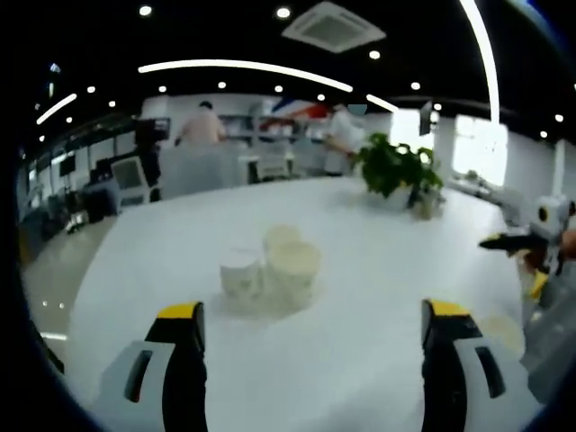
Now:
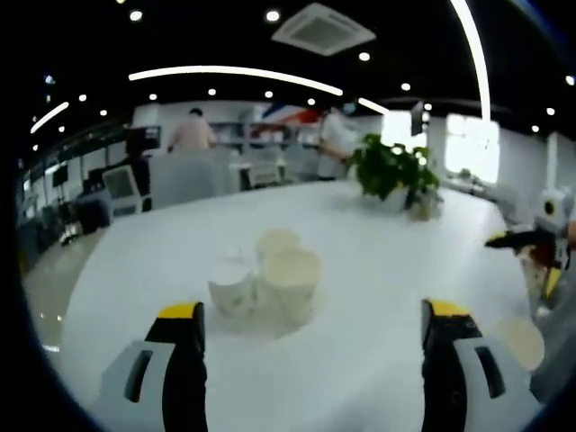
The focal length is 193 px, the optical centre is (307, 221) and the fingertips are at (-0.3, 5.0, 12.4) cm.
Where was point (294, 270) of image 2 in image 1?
[298, 260]
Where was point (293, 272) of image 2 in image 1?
[296, 262]
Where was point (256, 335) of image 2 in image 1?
[261, 319]
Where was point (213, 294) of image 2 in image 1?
[224, 278]
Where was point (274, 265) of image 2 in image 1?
[279, 255]
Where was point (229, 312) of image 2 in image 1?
[237, 294]
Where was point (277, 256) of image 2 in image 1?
[282, 248]
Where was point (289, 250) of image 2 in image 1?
[293, 243]
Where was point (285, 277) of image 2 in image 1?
[289, 266]
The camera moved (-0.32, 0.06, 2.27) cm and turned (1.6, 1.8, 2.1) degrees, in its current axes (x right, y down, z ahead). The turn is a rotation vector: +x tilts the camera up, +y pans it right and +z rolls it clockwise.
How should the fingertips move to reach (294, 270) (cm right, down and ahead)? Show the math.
In image 1: (298, 260)
Lens distortion: small
With the camera's turn undone = (298, 260) rotated by (-1.6, -1.8, -2.1) degrees = (293, 266)
Parallax in y = 266 - 270 = -4 px, too small to triangulate
Depth ≈ 22.2 cm
Right of the camera ≈ -1.5 cm
Down from the camera ≈ 5.9 cm
From the fingertips = (right, down, depth) - fingertips = (-1.5, 5.9, 22.2) - (-0.3, 5.0, 12.4) = (-1.2, 0.9, 9.8) cm
Between the fingers? no
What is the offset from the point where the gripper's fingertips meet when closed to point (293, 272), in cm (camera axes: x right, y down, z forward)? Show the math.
In image 1: (296, 262)
Lens distortion: small
With the camera's turn undone = (296, 262) rotated by (-1.6, -1.8, -2.1) degrees = (291, 268)
Parallax in y = 268 - 272 = -4 px, too small to triangulate
Depth ≈ 22.0 cm
Right of the camera ≈ -1.6 cm
Down from the camera ≈ 6.0 cm
From the fingertips = (right, down, depth) - fingertips = (-1.6, 6.0, 22.0) - (-0.3, 5.0, 12.4) = (-1.3, 1.0, 9.6) cm
Between the fingers? no
